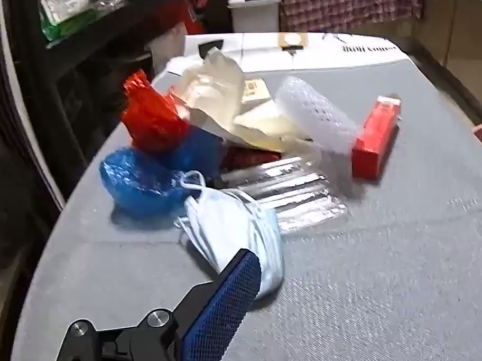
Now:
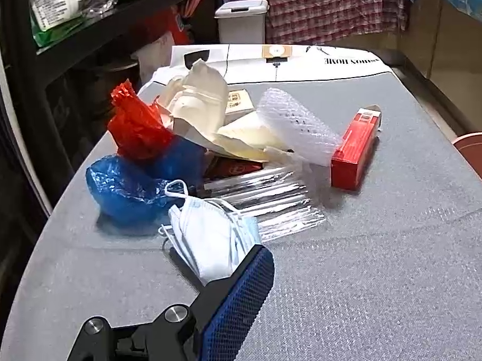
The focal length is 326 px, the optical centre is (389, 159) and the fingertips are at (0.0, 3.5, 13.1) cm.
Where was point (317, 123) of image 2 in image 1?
[336, 112]
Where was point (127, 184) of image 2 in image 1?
[142, 177]
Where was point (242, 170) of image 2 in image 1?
[260, 160]
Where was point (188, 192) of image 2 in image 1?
[205, 183]
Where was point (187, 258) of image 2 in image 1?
[204, 252]
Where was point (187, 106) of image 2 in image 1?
[203, 96]
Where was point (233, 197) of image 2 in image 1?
[251, 187]
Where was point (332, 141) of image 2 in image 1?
[352, 130]
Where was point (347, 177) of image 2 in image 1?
[368, 166]
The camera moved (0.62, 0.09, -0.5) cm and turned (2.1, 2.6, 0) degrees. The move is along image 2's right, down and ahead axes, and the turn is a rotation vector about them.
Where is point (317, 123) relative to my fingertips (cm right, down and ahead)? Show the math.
Match in image 1: (336, 112)
Lens distortion: small
With the camera's turn undone = (336, 112) rotated by (-2.1, -2.6, 0) degrees = (321, 124)
Shift in x = 321 − 317 = 4 px, too small to triangulate
Depth by eye ≈ 27.9 cm
Right of the camera ≈ -6.3 cm
Down from the camera ≈ -3.2 cm
Offset = (right, down, depth) − fingertips = (-6.3, -3.2, 27.9) − (0.0, 3.5, 13.1) = (-6.3, -6.7, 14.8) cm
Between the fingers? no
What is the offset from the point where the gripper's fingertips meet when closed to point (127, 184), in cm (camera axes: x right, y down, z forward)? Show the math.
Match in image 1: (142, 177)
Lens distortion: too large to triangulate
Depth by eye ≈ 22.2 cm
Right of the camera ≈ -23.6 cm
Down from the camera ≈ 2.3 cm
Offset = (right, down, depth) − fingertips = (-23.6, 2.3, 22.2) − (0.0, 3.5, 13.1) = (-23.6, -1.2, 9.1) cm
Between the fingers? no
